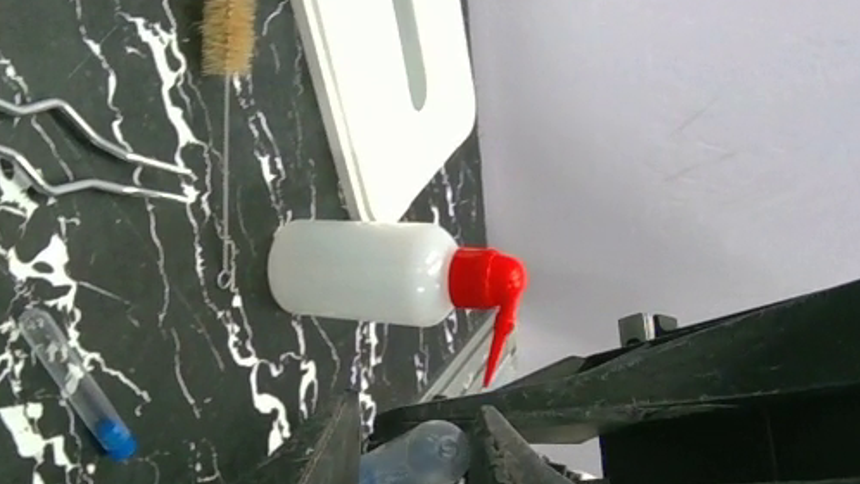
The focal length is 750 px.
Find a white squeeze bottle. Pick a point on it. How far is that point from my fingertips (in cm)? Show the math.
Where the fingertips would meet: pixel (408, 402), depth: about 14.9 cm
White squeeze bottle: pixel (380, 272), depth: about 41.6 cm
Forward = object depth - fingertip depth = 41.6 - 14.9 = 26.7 cm
Right of the fingertips: about -2.0 cm
Down from the fingertips: about -4.0 cm
Straight-line distance = sqrt(forward^2 + right^2 + down^2) = sqrt(26.7^2 + (-2.0)^2 + (-4.0)^2) = 27.1 cm
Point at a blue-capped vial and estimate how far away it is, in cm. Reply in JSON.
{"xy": [54, 353], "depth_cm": 31.6}
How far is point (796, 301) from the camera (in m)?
0.156
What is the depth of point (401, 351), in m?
0.621
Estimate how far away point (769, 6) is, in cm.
61.2
